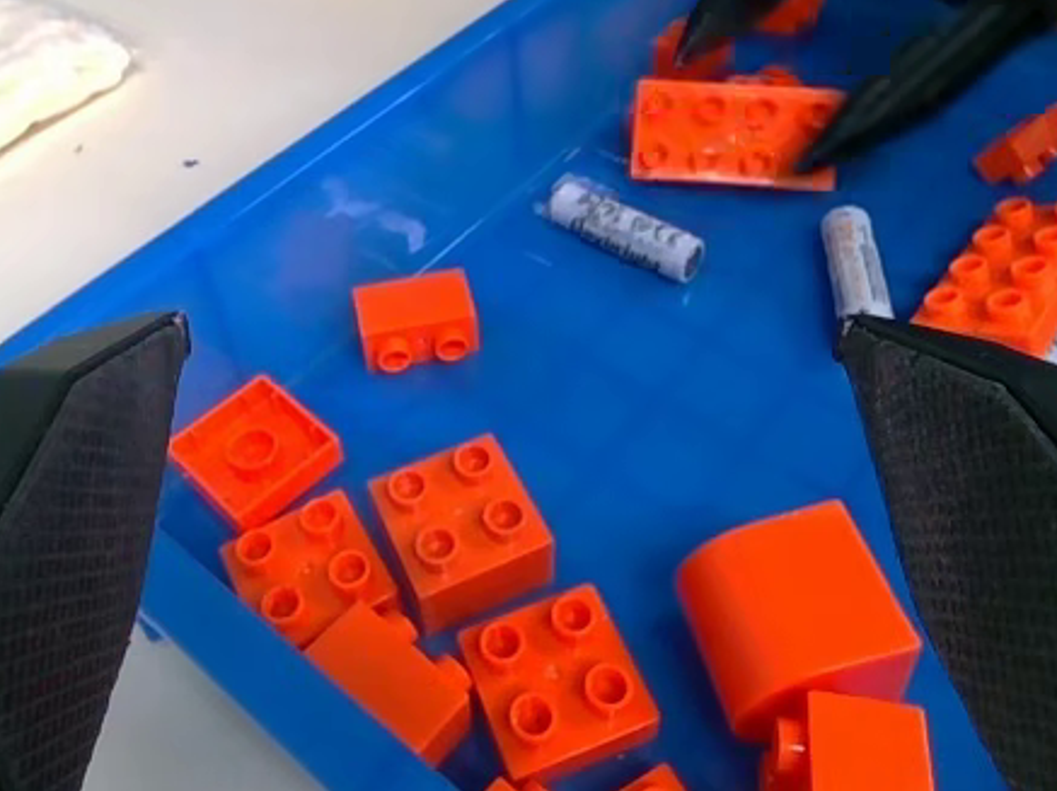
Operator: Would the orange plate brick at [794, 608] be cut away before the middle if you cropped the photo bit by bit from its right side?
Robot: Yes
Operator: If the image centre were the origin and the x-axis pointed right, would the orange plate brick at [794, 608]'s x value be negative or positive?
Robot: Positive
